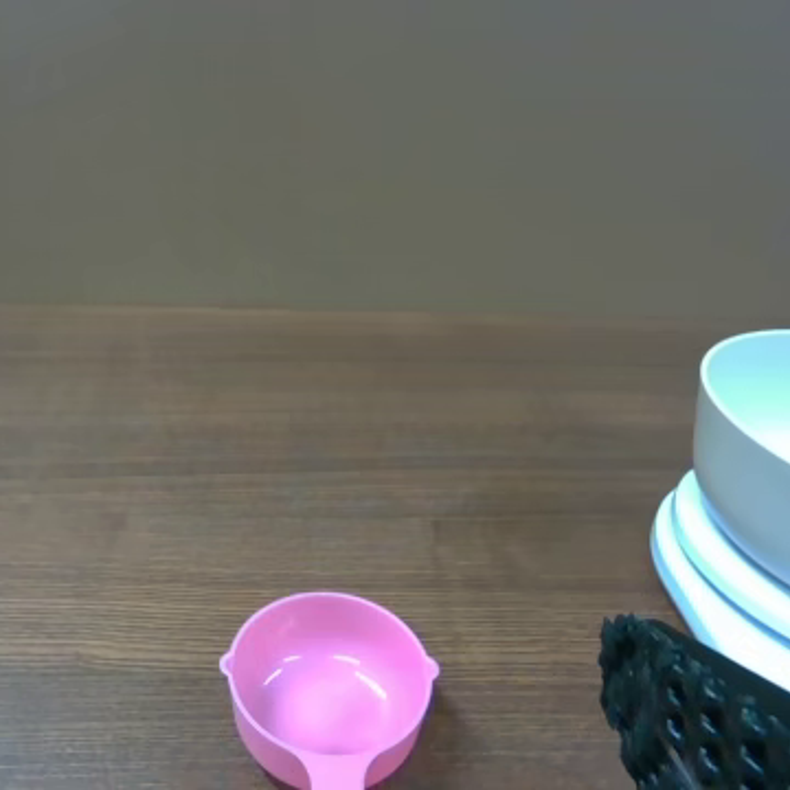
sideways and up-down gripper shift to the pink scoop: right by 1in; down by 6in
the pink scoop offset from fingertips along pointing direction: 6in
